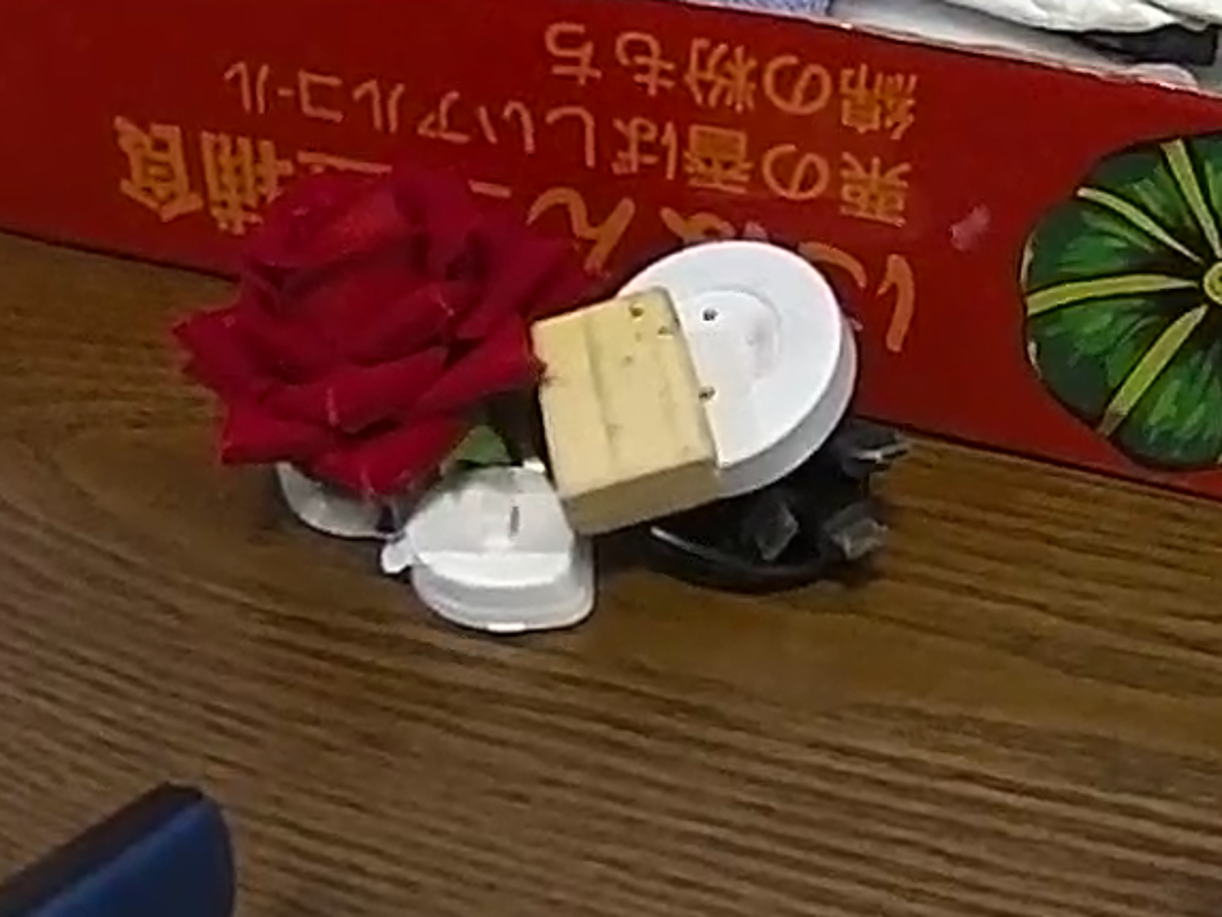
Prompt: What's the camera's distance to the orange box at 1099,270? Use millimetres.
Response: 232 mm

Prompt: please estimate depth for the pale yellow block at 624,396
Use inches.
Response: 8.5 in

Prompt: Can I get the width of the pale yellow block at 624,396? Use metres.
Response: 0.022 m

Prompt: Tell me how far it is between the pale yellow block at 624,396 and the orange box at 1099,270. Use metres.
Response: 0.073 m

